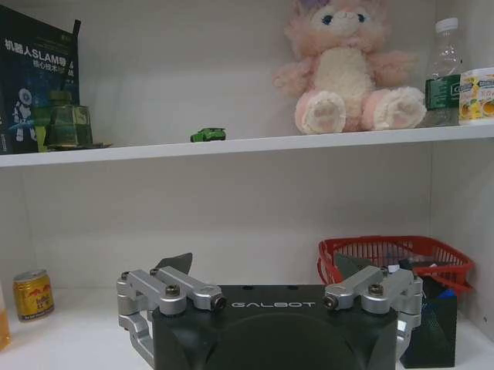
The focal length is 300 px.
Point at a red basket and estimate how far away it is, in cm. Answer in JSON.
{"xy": [384, 250], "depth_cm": 66.9}
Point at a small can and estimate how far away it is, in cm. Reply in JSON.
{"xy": [33, 294], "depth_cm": 61.8}
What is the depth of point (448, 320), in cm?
42.4
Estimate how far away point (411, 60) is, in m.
0.507
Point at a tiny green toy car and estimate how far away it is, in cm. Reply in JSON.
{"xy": [210, 134], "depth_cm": 50.3}
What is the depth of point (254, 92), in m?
0.656
